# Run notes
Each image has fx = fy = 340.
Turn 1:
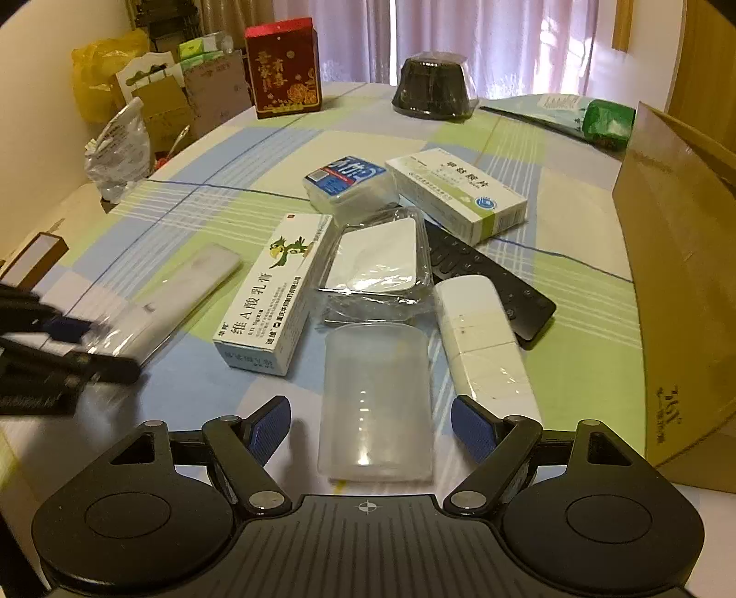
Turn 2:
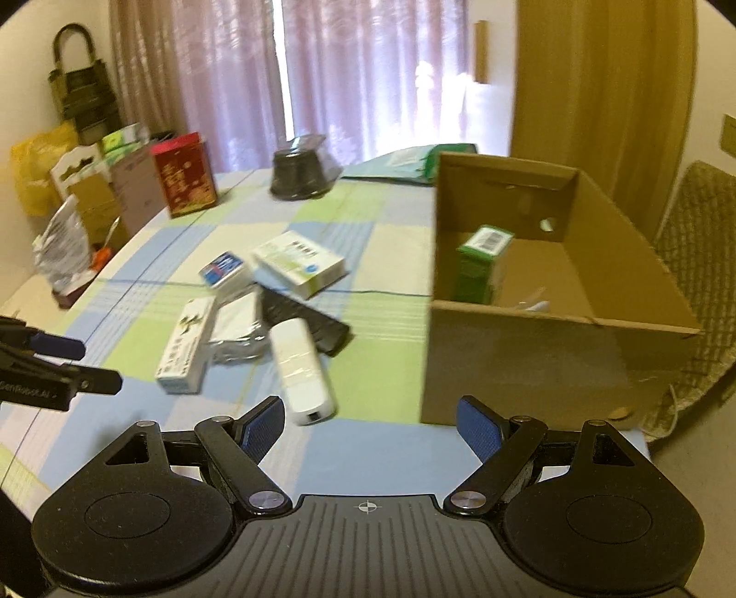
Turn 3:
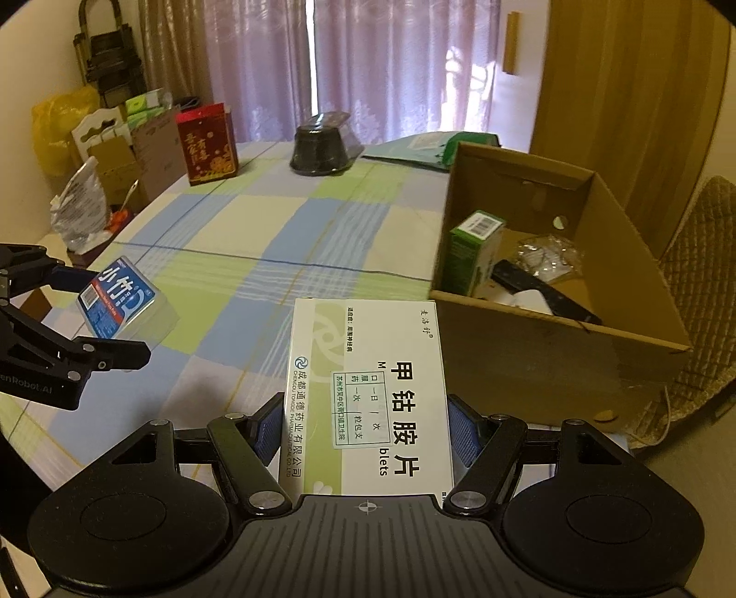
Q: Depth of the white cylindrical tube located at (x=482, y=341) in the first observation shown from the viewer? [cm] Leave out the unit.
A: 17
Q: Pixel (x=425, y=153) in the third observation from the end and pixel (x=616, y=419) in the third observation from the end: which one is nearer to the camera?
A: pixel (x=616, y=419) in the third observation from the end
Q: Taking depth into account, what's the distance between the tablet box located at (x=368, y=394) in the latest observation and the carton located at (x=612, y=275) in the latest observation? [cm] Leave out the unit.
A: 36
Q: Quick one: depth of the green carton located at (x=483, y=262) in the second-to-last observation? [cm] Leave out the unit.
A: 25
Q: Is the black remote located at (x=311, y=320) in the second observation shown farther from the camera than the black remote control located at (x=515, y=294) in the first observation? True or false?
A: true
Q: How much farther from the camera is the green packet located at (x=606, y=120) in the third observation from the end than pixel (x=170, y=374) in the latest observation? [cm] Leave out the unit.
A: 5
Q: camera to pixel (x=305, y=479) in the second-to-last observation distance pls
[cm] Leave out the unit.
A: 24
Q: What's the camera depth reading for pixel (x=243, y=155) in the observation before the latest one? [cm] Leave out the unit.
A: 154
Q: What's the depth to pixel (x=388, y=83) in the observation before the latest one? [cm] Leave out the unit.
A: 125
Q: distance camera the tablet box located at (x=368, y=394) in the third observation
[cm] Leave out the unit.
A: 13
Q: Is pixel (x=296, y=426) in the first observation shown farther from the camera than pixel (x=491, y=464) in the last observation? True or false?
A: true
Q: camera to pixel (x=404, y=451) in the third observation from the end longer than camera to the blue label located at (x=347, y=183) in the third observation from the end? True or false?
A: false
